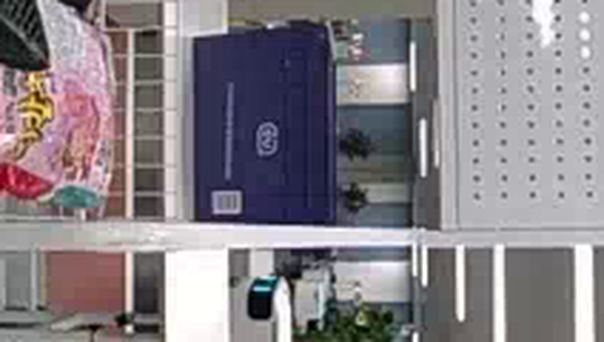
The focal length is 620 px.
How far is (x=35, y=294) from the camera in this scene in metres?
2.096

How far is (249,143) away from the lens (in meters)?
1.446

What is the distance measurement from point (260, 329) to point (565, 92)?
2939 millimetres

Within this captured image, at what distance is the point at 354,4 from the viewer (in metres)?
2.845

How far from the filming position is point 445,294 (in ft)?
27.126

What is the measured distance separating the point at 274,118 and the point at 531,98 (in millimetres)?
910

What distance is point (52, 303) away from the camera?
2.175m

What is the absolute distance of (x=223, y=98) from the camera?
1462 mm

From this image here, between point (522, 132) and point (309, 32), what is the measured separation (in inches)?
36.49

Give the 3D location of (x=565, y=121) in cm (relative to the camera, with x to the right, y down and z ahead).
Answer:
(24.1, -4.5, 57.4)

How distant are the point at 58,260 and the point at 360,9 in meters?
1.731

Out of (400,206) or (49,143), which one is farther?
(400,206)

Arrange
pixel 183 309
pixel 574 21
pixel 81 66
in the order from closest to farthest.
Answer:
1. pixel 81 66
2. pixel 574 21
3. pixel 183 309

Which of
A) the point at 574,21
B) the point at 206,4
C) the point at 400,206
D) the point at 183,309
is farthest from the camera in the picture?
the point at 400,206

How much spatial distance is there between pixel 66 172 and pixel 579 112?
44.7cm

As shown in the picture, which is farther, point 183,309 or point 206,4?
point 206,4

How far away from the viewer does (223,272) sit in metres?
1.683

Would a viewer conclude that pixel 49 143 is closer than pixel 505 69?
Yes

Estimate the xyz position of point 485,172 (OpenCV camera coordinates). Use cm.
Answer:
(16.9, 0.2, 57.6)

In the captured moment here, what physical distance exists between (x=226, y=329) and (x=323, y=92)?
73.3cm

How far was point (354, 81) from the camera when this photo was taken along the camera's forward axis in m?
8.004

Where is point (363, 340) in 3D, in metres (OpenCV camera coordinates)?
(0.772, 2.161, 7.785)

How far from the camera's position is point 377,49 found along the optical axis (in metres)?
7.979
